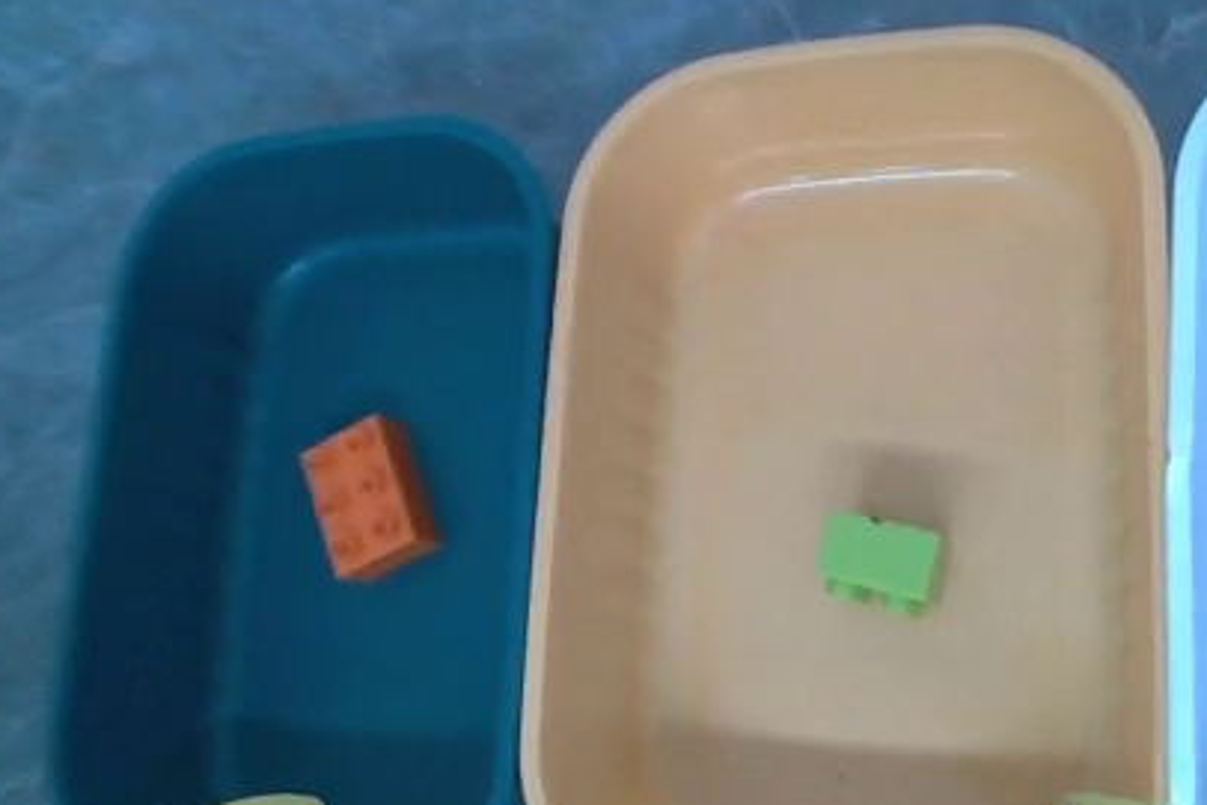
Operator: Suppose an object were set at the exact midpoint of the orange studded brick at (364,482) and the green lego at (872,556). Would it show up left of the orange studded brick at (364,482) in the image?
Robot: no
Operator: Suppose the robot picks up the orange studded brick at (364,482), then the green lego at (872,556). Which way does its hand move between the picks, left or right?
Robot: right
